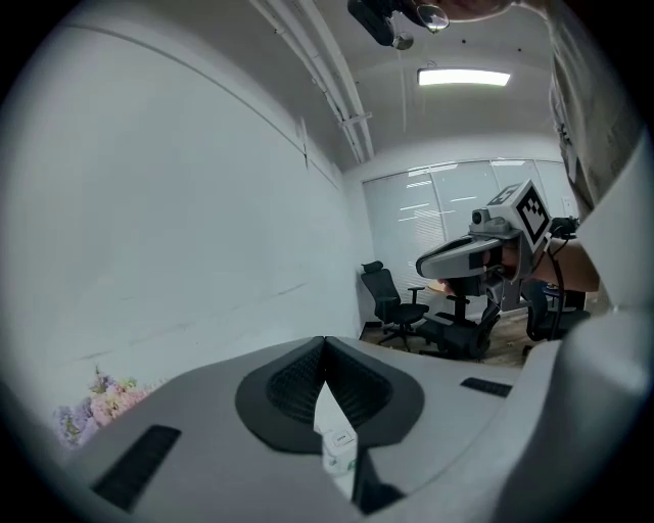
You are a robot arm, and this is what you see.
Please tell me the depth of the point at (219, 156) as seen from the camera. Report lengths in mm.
~445 mm
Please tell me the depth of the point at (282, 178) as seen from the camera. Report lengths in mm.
~820 mm
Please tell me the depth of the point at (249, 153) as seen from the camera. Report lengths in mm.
~593 mm
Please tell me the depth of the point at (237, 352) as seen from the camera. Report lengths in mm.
~436 mm
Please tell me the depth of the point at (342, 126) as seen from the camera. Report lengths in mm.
~1315 mm
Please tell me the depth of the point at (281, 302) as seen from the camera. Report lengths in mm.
~689 mm
